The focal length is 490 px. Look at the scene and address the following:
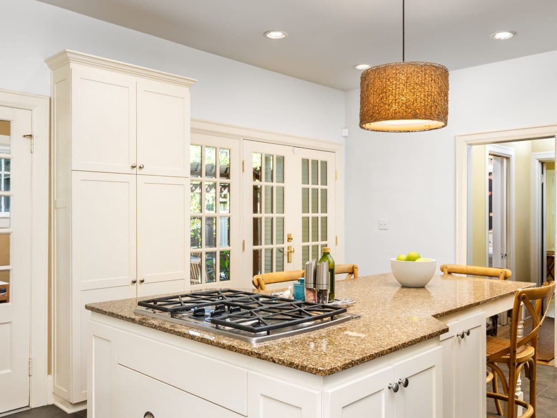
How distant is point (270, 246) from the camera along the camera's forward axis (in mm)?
4893

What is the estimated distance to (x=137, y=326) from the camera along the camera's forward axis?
6.14 feet

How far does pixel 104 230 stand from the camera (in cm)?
321

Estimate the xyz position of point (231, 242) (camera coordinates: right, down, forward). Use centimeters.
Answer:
(-43, 30, 451)

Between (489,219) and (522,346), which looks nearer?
(522,346)

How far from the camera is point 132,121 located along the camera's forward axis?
133 inches

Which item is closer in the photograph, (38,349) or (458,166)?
(38,349)

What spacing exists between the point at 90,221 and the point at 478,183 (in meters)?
4.35

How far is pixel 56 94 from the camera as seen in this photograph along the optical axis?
3.29 meters

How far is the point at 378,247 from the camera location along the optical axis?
5423 mm

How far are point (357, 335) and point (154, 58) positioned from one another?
10.2 feet

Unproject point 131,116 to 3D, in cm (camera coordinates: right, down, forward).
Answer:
(-100, -63, 336)

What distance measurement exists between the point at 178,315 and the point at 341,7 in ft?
8.04

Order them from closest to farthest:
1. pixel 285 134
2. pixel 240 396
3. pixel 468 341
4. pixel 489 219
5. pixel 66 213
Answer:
pixel 240 396
pixel 468 341
pixel 66 213
pixel 285 134
pixel 489 219

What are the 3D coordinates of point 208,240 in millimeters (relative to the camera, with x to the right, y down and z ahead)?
(-609, 280, 4313)

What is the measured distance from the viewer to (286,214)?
5093 millimetres

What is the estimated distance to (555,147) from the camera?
4.16 meters

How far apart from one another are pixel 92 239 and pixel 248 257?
5.82 ft

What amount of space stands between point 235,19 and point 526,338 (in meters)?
2.77

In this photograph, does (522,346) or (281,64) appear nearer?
(522,346)

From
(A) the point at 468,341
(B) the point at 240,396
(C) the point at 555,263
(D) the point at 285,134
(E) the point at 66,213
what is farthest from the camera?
(D) the point at 285,134

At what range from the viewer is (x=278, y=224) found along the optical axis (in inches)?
197

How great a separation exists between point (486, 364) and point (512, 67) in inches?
122
